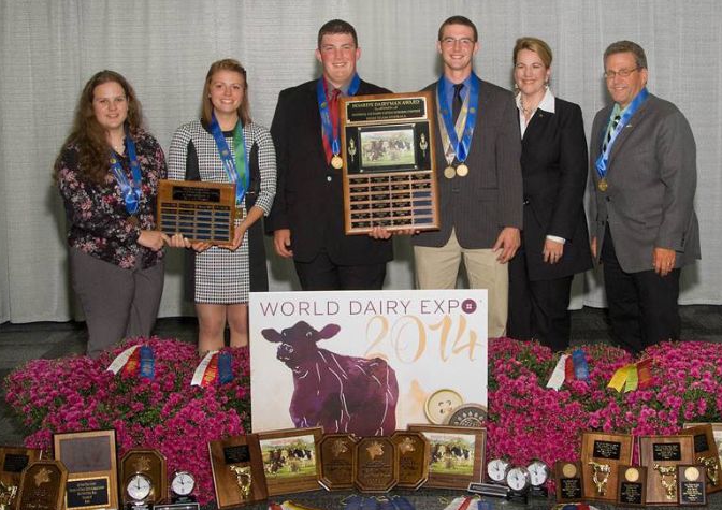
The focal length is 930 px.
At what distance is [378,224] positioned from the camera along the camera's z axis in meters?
3.78

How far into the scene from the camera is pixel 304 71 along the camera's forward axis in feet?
20.5

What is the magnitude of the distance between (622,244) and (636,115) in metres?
0.56

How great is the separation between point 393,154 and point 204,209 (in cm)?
81

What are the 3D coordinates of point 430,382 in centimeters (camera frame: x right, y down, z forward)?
(24, 45, 325)

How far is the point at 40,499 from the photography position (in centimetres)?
299

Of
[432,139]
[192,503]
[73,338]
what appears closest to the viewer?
[192,503]

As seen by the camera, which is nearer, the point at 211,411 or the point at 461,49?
the point at 211,411

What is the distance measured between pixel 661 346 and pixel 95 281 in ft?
7.44

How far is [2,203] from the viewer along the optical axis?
6.39m

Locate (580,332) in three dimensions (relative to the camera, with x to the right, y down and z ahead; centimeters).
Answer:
(138, 49, 581)

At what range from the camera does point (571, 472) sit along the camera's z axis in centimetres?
302

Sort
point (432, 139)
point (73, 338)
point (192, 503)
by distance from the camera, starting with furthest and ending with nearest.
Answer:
1. point (73, 338)
2. point (432, 139)
3. point (192, 503)

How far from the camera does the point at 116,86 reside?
3794mm

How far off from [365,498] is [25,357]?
10.6 ft

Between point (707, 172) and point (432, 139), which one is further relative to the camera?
point (707, 172)

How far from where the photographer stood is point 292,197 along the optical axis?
13.1 ft

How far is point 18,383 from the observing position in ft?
11.2

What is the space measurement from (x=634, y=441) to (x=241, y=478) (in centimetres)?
131

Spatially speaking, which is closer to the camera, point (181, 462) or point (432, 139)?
point (181, 462)

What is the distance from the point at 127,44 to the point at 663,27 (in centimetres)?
362

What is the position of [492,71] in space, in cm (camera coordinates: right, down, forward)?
(89, -124, 625)

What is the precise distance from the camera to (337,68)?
3888 mm
